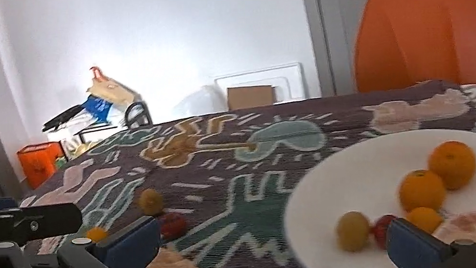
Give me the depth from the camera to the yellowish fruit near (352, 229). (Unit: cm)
24 cm.

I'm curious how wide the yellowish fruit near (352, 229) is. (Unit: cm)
2 cm.

